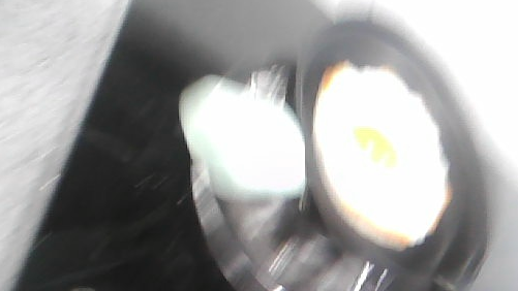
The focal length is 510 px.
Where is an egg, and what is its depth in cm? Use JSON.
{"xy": [382, 163], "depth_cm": 29.6}
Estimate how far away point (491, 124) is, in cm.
61.9
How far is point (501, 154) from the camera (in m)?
0.620
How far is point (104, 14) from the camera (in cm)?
28.4
